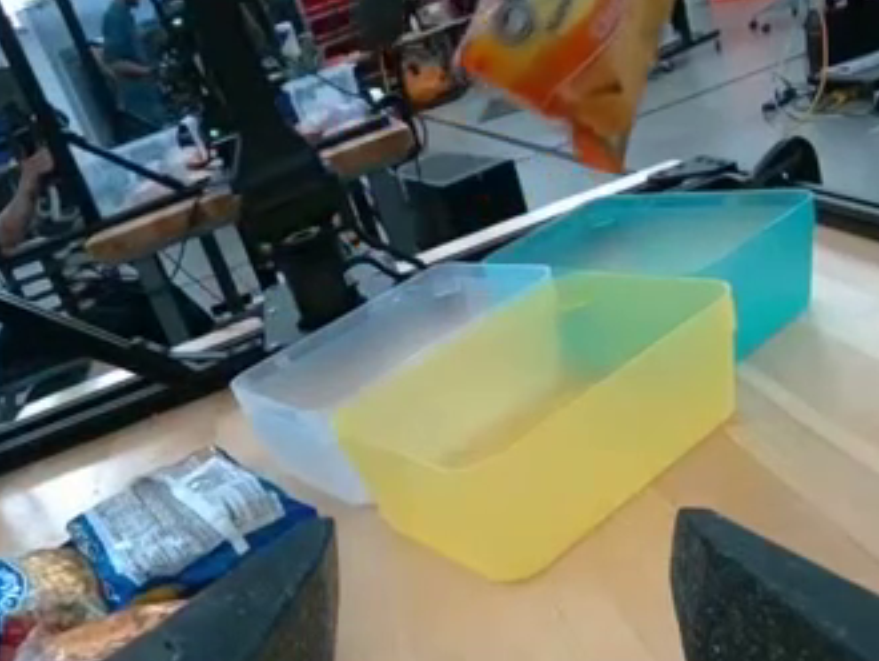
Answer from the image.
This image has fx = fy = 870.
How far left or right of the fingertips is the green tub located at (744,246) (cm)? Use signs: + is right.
16.7
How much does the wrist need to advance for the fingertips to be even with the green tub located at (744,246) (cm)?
38.4
